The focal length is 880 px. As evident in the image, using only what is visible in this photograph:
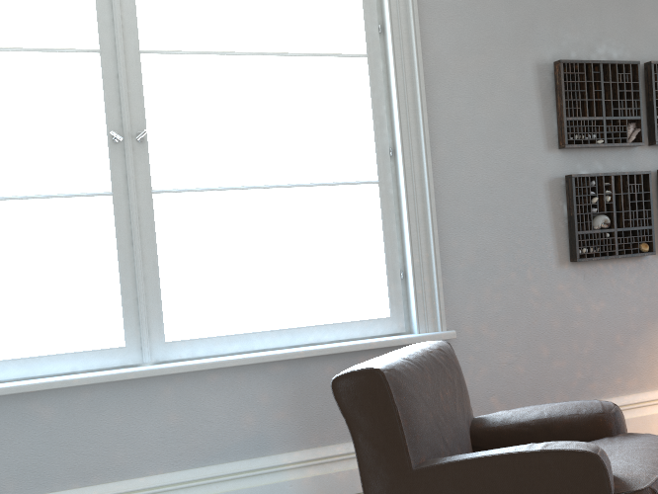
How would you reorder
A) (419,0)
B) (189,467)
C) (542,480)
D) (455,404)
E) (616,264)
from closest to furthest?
(542,480) < (455,404) < (189,467) < (419,0) < (616,264)

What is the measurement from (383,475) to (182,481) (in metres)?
1.25

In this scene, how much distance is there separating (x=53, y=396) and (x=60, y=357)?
5.9 inches

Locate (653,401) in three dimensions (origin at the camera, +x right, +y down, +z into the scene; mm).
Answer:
(1598, 762, 4201)

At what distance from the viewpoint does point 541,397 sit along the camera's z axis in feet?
13.2

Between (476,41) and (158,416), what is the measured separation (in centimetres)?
217

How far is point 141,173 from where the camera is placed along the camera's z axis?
3.53 metres

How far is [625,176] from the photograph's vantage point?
4.17 metres

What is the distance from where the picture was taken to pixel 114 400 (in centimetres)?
340

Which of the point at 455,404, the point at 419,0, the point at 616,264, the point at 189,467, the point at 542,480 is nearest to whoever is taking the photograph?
the point at 542,480

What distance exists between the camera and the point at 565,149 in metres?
4.14

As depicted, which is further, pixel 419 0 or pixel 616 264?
pixel 616 264

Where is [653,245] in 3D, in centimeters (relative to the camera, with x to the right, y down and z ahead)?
(159, -1, 421)

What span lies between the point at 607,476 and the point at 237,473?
5.62ft

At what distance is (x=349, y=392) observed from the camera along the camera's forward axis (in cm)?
250

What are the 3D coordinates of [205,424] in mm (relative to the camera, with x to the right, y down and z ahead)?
(-486, 704, 3508)

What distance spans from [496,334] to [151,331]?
5.03ft

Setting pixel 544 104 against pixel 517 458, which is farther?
pixel 544 104

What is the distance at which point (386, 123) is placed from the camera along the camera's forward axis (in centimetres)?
389

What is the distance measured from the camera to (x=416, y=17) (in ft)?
12.7

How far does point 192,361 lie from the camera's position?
138 inches

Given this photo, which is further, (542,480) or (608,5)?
(608,5)

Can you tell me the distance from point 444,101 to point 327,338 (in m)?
1.19
